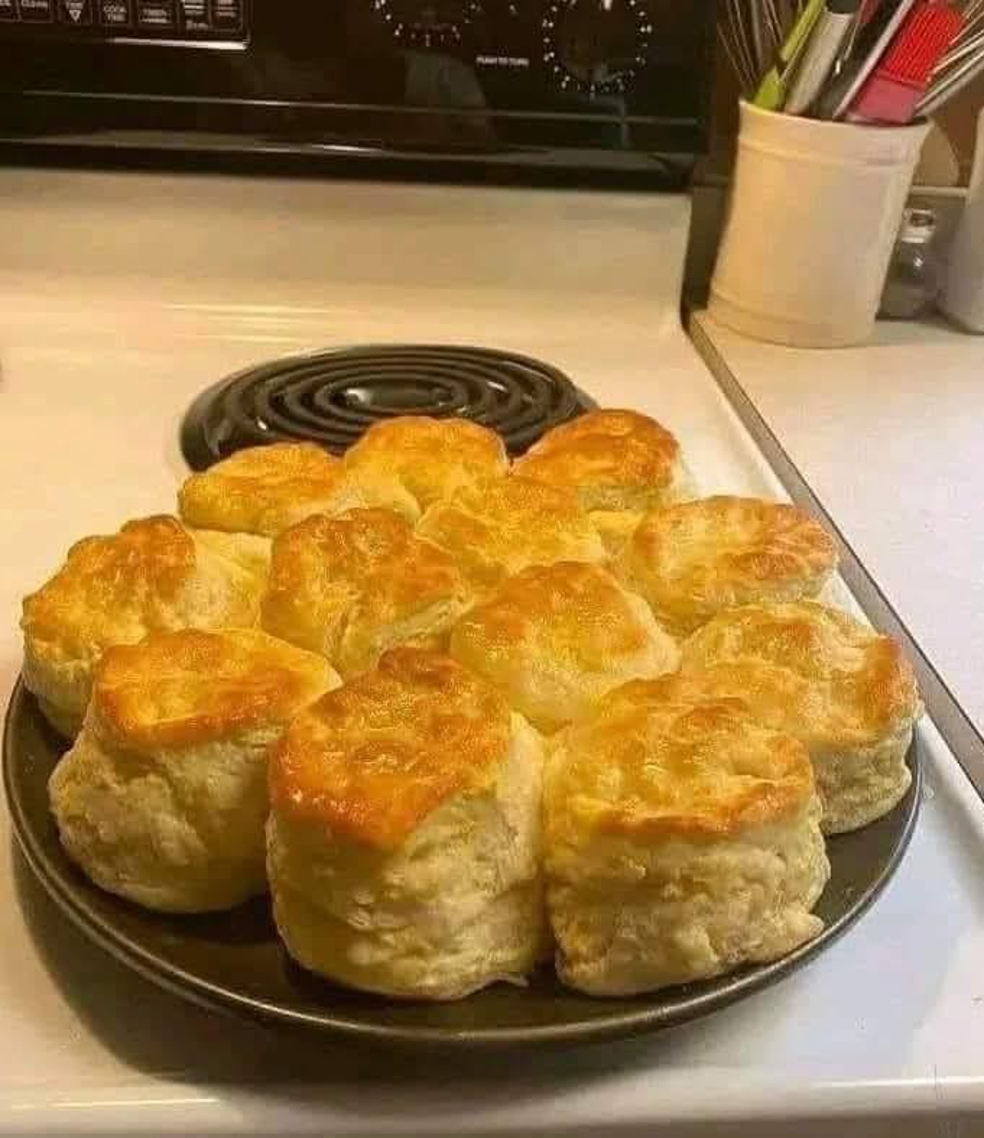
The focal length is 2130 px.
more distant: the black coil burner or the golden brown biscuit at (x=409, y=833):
black coil burner
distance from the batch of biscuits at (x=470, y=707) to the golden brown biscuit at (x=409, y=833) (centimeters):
5.1
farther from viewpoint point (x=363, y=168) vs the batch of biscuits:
point (x=363, y=168)
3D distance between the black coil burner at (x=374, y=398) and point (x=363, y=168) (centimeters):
13.6
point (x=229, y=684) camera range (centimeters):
60.8
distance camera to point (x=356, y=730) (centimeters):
59.0
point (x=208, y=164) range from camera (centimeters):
99.5
